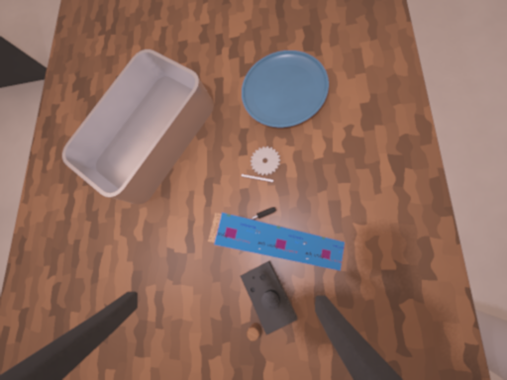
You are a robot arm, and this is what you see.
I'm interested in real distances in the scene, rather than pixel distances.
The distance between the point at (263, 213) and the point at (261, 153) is 4.5 inches.
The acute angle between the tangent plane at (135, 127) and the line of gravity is 90 degrees.
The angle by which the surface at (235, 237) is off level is 28 degrees.
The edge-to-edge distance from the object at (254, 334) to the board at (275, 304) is 0.3 inches.
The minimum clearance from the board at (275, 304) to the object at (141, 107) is 9.7 inches.
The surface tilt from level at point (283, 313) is 0 degrees.
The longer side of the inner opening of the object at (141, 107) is 10.5 inches.
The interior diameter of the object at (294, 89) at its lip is 6.4 inches.
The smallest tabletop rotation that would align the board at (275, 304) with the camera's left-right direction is 63 degrees.
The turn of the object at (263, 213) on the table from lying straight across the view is 21 degrees.
